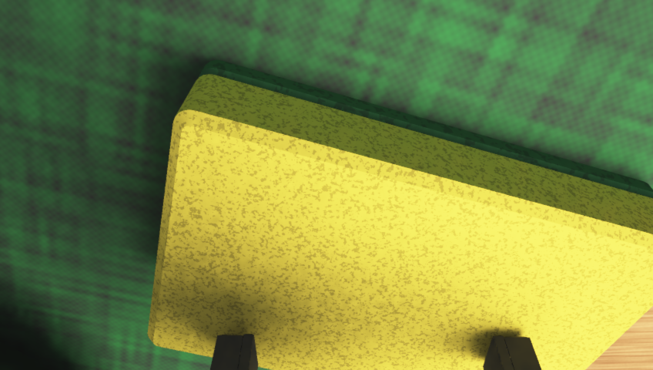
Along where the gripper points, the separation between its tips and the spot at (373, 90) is 2.8 centimetres.
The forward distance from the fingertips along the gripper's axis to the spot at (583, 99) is 2.6 centimetres.
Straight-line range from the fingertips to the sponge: 3.4 centimetres.
